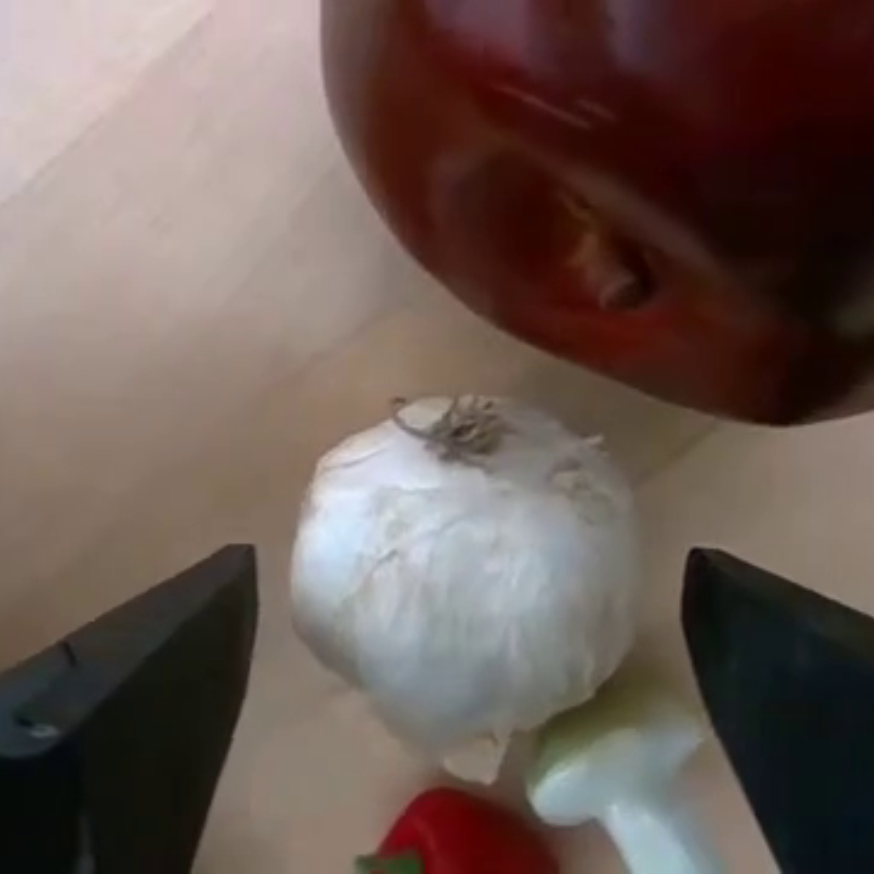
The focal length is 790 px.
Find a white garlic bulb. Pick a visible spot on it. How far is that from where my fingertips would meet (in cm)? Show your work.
Where the fingertips would meet: pixel (447, 584), depth ≈ 11.0 cm
White garlic bulb: pixel (467, 571), depth ≈ 8.8 cm
Forward = object depth - fingertip depth = 8.8 - 11.0 = -2.2 cm
Right of the fingertips ≈ 0.0 cm
Down from the fingertips ≈ -0.5 cm
Distance = √(forward² + right² + down²) = √((-2.2)² + 0.0² + (-0.5)²) = 2.3 cm
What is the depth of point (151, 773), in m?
0.071
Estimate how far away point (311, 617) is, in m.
0.095
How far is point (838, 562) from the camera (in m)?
0.131
